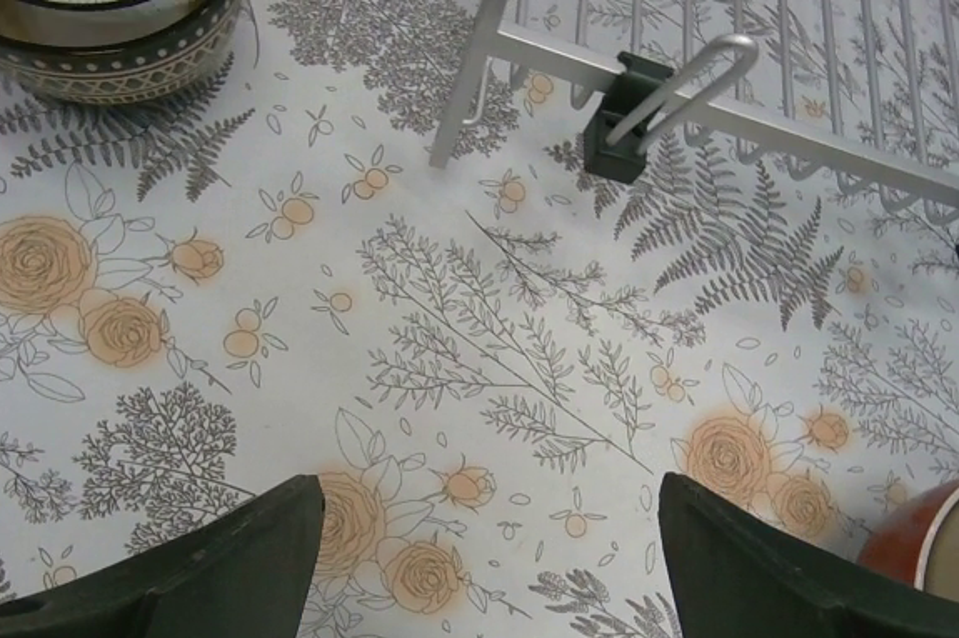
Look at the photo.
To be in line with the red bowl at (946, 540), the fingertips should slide 15.8 centimetres to the right.
